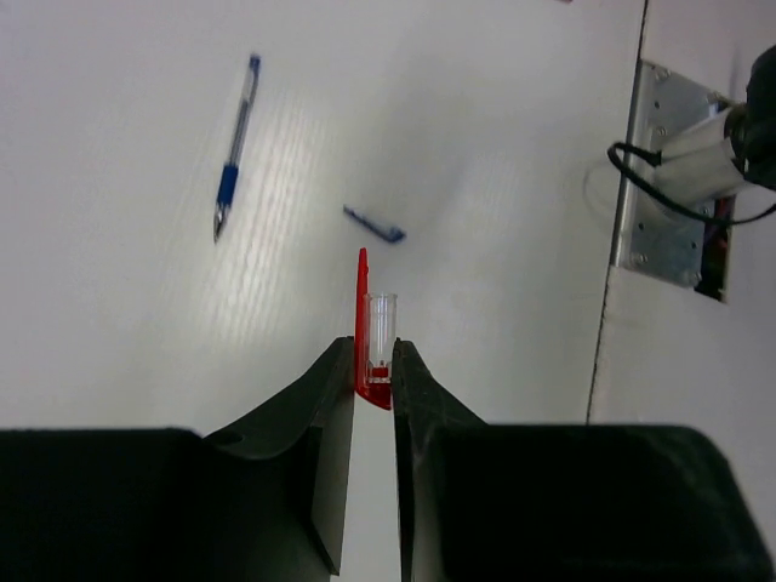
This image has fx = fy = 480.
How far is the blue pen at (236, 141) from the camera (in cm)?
35.4
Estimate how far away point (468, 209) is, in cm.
38.1
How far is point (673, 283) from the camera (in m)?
0.428
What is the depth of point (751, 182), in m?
0.355
